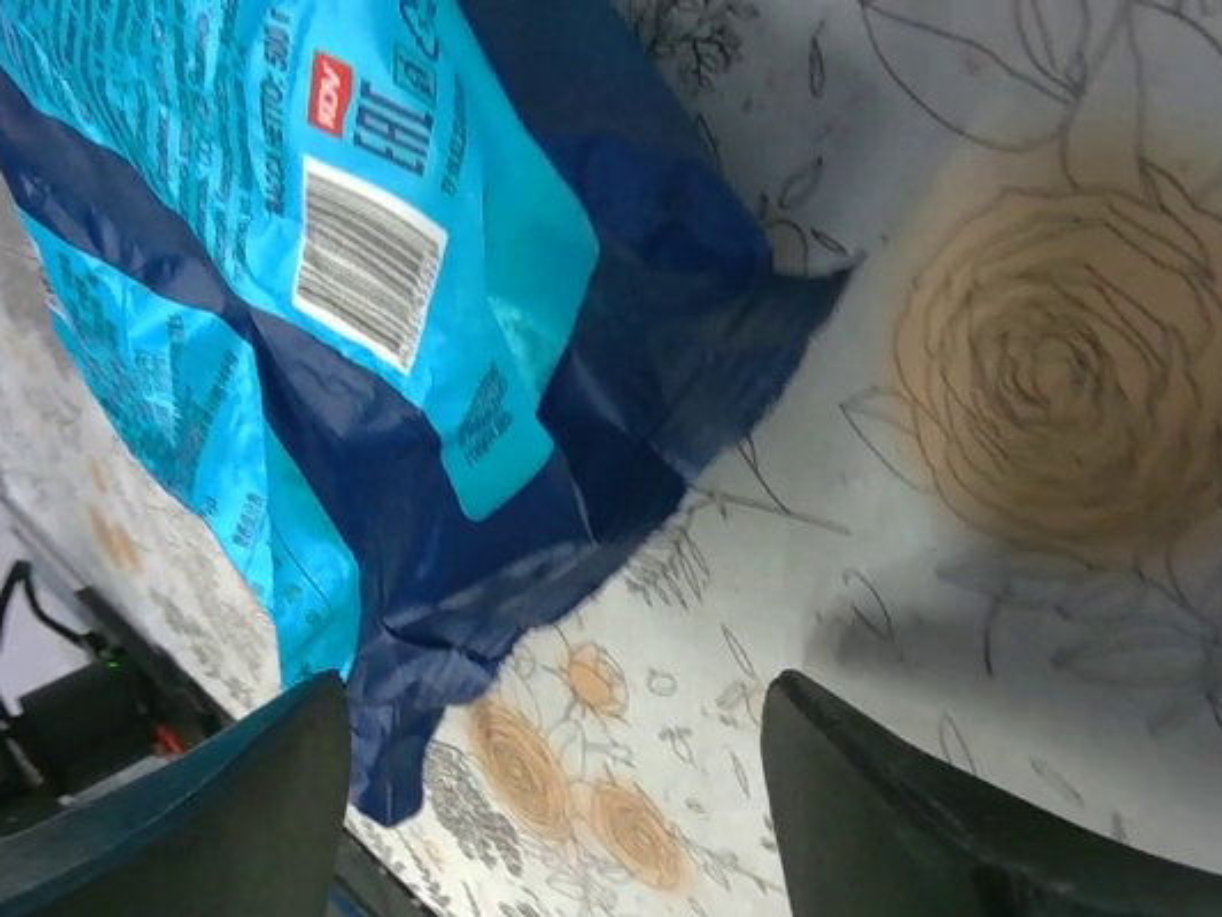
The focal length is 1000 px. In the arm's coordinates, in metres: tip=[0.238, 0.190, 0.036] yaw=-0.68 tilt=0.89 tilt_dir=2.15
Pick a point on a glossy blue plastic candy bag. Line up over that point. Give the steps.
Glossy blue plastic candy bag: pixel (432, 320)
Where the gripper would land: (703, 596)
Gap right in the image: about -0.034 m
Gap up in the image: about 0.046 m
Image right, in the arm's axes = (cos(yaw), sin(yaw)) = (cos(-0.68), sin(-0.68)) = (0.778, -0.629)
Image up, in the arm's axes = (-sin(yaw), cos(yaw)) = (0.629, 0.778)
Move = gap right * image right + gap up * image up = -0.034 * (0.778, -0.629) + 0.046 * (0.629, 0.778) = (0.002, 0.057) m
New position = tip + move = (0.238, 0.190) + (0.002, 0.057) = (0.240, 0.247) m
Length of the move = sqrt(0.002^2 + 0.057^2) = 0.057 m
Lined up before moving (within 0.02 m)? 0.057 >= 0.02, so no
